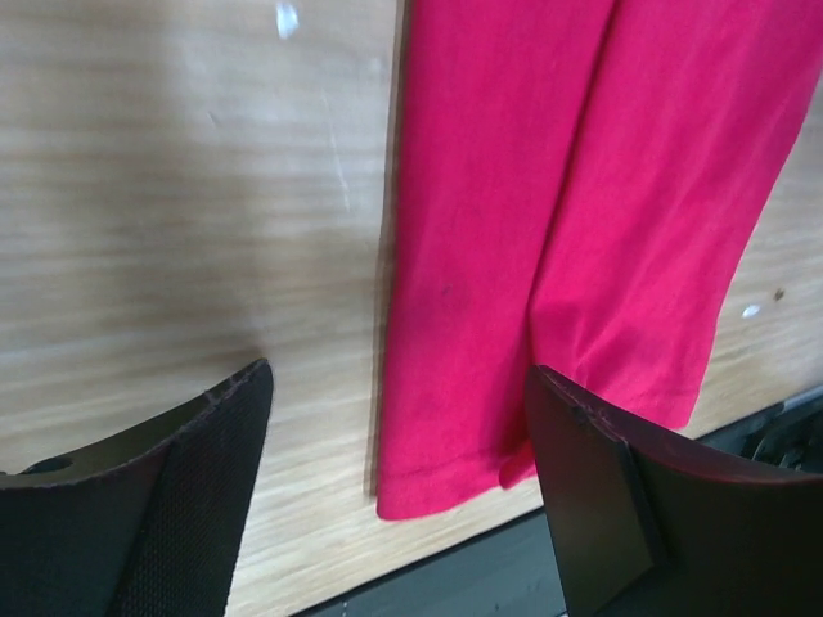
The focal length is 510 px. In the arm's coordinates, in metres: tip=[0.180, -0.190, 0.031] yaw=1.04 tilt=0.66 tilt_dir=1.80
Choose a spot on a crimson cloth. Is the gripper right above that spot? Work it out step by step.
Crimson cloth: at (596, 147)
Spot straight below the gripper: (370, 343)
Offset right in the image: about 0.085 m
Offset up in the image: about 0.058 m
Image right, in the arm's axes = (cos(yaw), sin(yaw)) = (cos(1.04), sin(1.04)) = (0.506, 0.862)
Image up, in the arm's axes = (-sin(yaw), cos(yaw)) = (-0.862, 0.506)
Move = offset right * image right + offset up * image up = 0.085 * (0.506, 0.862) + 0.058 * (-0.862, 0.506) = (-0.007, 0.103) m
Target = tip + move = (0.180, -0.190) + (-0.007, 0.103) = (0.173, -0.087) m
Distance to move = sqrt((-0.007)^2 + 0.103^2) = 0.103 m
Lined up (within 0.02 m)? 0.103 >= 0.02, so no
